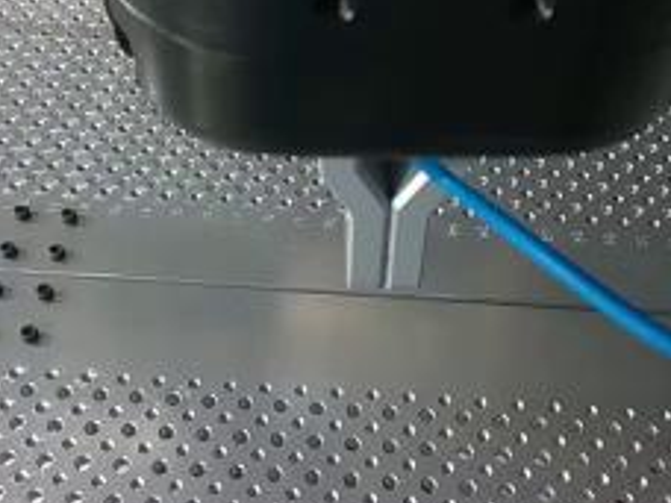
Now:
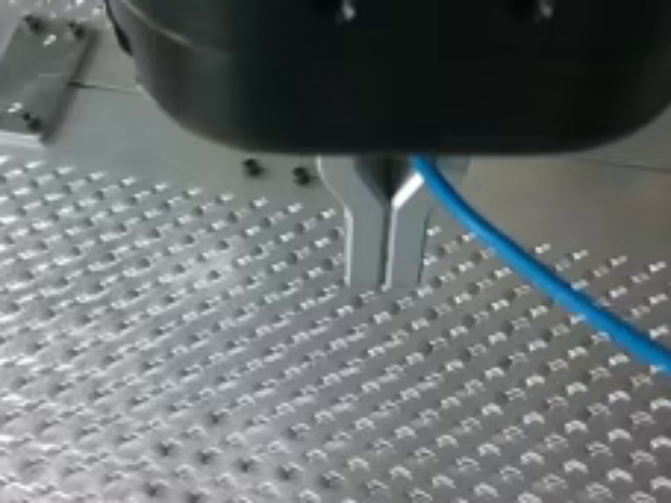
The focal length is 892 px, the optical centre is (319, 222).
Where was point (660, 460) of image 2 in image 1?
out of view
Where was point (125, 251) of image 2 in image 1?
out of view
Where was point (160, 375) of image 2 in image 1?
out of view
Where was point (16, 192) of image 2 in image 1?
out of view
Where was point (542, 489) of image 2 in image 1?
out of view
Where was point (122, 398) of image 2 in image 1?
out of view
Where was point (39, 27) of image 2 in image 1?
out of view
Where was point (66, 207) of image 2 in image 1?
out of view
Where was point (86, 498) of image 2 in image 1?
out of view
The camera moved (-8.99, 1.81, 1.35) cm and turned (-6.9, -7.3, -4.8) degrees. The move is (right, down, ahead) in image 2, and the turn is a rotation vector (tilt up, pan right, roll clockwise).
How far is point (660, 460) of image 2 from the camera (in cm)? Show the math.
Match in image 1: out of view, so can't triangulate
Depth ≈ 42.3 cm
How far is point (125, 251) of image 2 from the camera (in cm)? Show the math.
Match in image 1: out of view, so can't triangulate
Depth ≈ 49.8 cm
